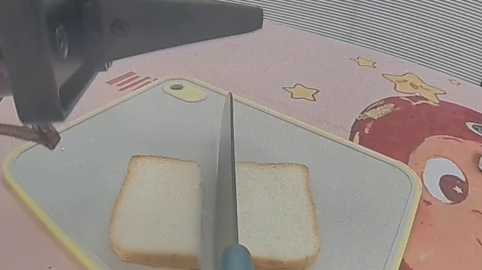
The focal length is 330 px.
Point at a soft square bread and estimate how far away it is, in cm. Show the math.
Pixel: (158, 208)
Edge pixels: (113, 208), (201, 214)
Apparent size = sqrt((201 - 113)^2 + (214 - 208)^2) = 88 px
Actual size: about 4.9 cm
Distance = focal length * actual size / apparent size = 330 * 4.9 / 88 = 18.4 cm
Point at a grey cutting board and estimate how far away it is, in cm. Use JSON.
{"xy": [365, 195], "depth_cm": 21.0}
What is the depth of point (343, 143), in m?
0.26
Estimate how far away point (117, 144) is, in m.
0.24
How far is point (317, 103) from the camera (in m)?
0.32
